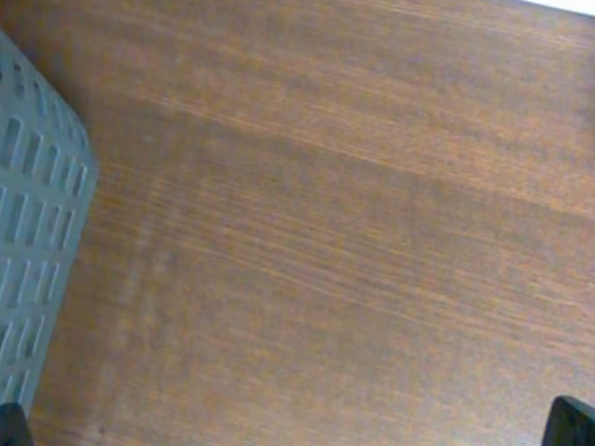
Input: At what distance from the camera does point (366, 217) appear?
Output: 0.388m
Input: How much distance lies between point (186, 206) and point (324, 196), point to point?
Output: 0.105m
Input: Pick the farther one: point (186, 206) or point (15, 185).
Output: point (186, 206)
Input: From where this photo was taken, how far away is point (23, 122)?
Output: 0.272m
